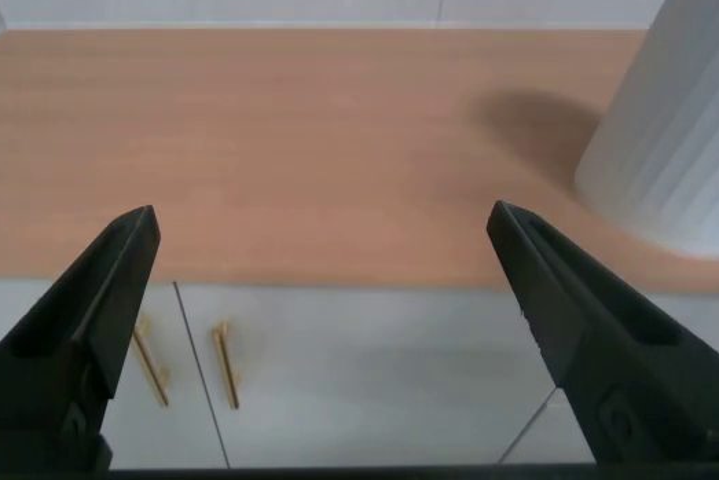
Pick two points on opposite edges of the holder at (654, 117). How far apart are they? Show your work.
Physical size ≈ 16.7 cm
Edges: (654, 18), (654, 242)
Apparent size = 242 − 18 = 224 px
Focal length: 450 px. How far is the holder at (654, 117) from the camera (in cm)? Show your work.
Depth = focal length × physical size ÷ apparent size = 450 × 16.7 ÷ 224 = 33.5 cm
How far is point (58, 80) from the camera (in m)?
0.623
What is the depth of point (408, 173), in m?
0.446
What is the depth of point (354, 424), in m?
0.599
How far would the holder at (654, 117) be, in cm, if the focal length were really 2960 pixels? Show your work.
Depth = focal length × physical size ÷ apparent size = 2960 × 16.7 ÷ 224 = 220.7 cm
